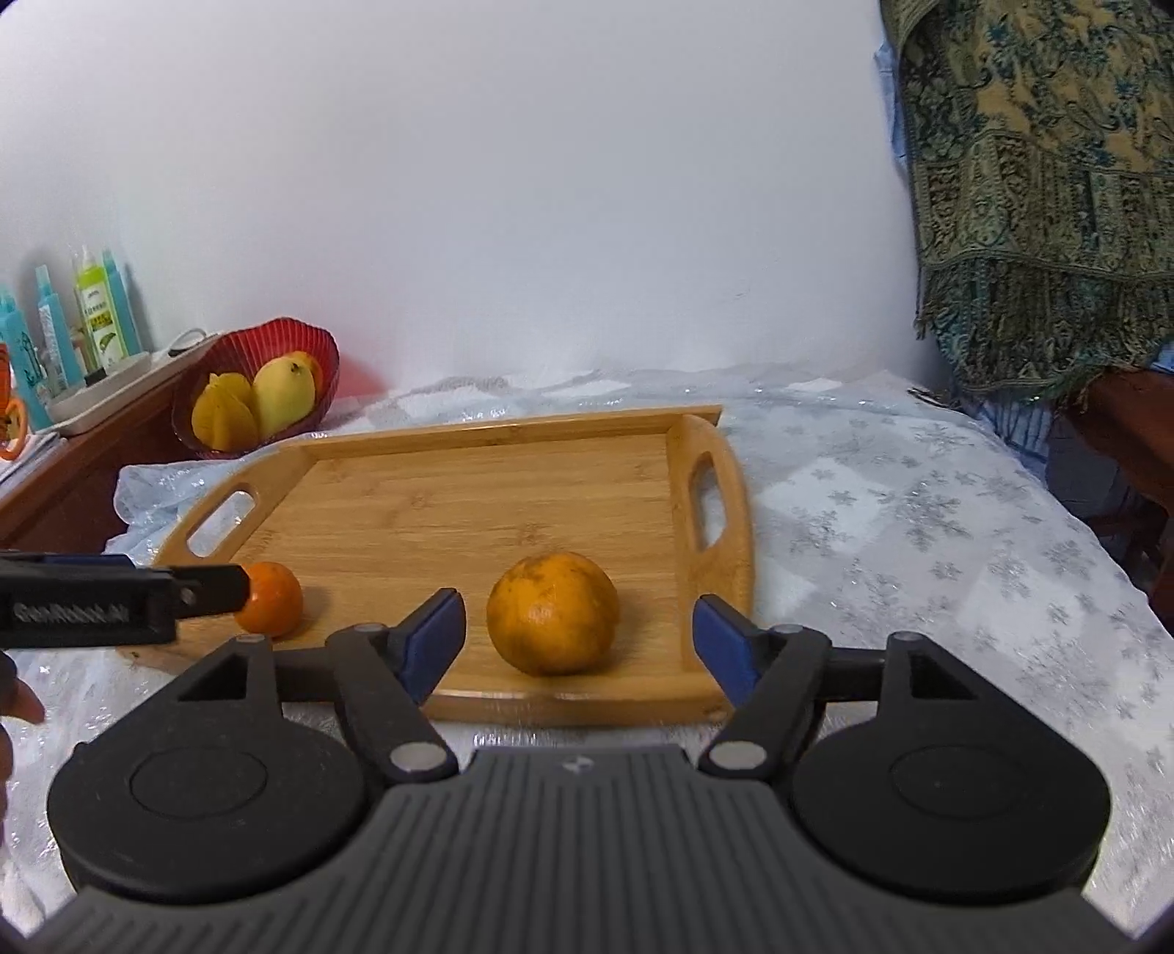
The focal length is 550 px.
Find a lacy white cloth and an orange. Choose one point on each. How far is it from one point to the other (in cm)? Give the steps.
Lacy white cloth: at (894, 514), depth ~ 29.6 cm
Orange: at (552, 614), depth ~ 19.4 cm
Difference across the image ~ 20.5 cm
Depth difference = 29.6 - 19.4 = 10.2 cm
Total distance = sqrt(difference across the image**2 + depth difference**2) = sqrt(20.5**2 + 10.2**2) = 22.9 cm
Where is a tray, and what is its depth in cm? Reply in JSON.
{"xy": [376, 521], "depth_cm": 34.7}
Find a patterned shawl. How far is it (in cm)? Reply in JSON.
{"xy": [992, 183], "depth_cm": 37.4}
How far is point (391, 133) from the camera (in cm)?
53.6
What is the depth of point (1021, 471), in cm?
33.9
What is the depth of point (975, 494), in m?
0.31
